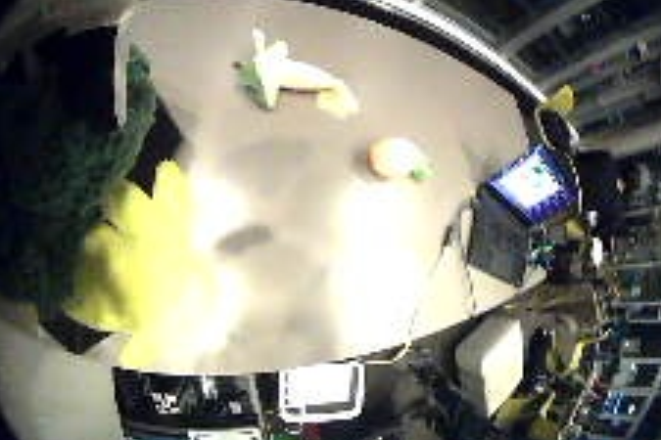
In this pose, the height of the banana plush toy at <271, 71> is 6 centimeters.
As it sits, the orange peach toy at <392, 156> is 8 centimeters tall.
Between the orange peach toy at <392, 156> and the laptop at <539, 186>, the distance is 54 centimeters.
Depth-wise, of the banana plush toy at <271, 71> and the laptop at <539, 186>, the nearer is the banana plush toy.
